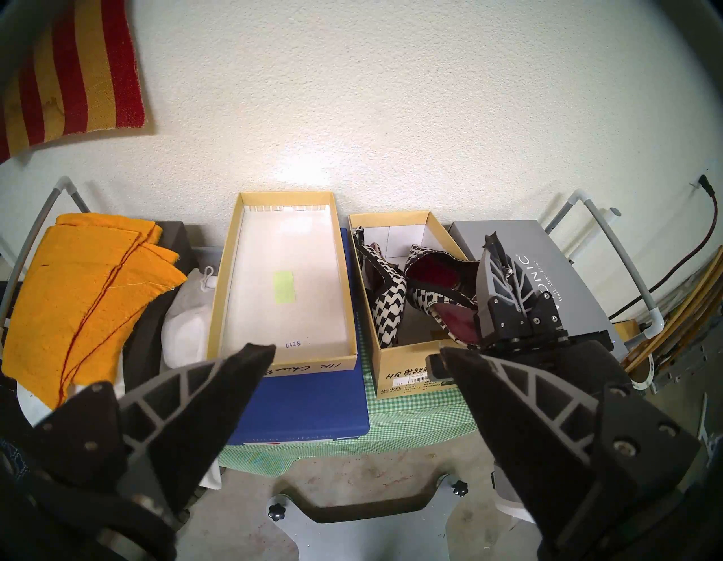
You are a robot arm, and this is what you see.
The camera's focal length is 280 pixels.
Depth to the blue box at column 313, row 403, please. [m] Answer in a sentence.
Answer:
Along the camera's viewing axis, the blue box at column 313, row 403 is 0.276 m out.
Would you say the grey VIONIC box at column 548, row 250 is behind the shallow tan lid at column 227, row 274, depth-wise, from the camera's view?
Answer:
Yes
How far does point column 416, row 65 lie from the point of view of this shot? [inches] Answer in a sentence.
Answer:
The depth of point column 416, row 65 is 11.9 in.
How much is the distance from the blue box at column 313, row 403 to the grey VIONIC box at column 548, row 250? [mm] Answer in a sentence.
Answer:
A string stretched from the blue box at column 313, row 403 to the grey VIONIC box at column 548, row 250 would measure 434 mm.
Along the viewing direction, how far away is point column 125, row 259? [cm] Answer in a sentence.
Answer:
The depth of point column 125, row 259 is 30.3 cm.
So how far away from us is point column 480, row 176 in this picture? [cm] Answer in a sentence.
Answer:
Point column 480, row 176 is at a depth of 45.0 cm.
